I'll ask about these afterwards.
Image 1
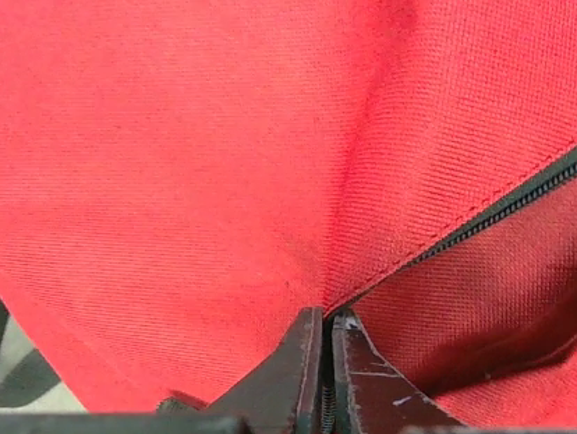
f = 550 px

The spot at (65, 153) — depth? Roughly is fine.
roughly 0.18 metres
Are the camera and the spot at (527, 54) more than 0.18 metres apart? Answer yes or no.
no
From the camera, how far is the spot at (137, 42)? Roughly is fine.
roughly 0.18 metres
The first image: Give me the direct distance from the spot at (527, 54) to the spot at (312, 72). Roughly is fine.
roughly 0.06 metres
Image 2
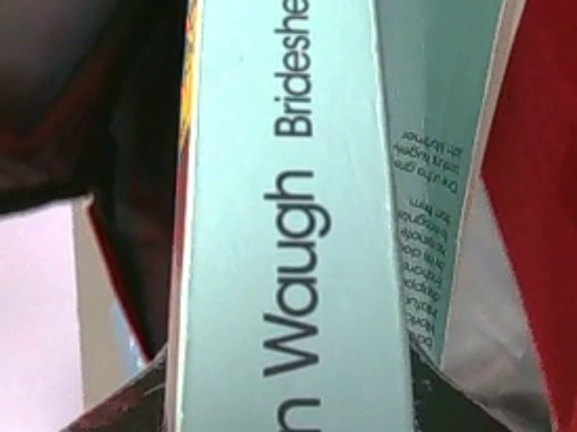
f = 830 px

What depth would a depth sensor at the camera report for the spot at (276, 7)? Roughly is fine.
roughly 0.10 metres
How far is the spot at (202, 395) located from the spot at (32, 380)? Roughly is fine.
roughly 0.85 metres
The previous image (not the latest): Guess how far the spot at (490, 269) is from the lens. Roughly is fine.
roughly 0.14 metres
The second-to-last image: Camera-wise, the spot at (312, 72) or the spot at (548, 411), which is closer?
the spot at (548, 411)
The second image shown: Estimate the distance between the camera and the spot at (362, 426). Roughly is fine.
roughly 0.08 metres
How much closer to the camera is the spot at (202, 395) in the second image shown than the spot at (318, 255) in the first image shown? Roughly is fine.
0.07 metres
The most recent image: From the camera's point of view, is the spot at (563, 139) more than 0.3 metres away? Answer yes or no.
no
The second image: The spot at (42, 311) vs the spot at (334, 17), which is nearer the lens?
the spot at (334, 17)
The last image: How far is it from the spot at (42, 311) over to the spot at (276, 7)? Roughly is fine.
roughly 0.85 metres
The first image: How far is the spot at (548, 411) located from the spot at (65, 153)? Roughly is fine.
roughly 0.17 metres
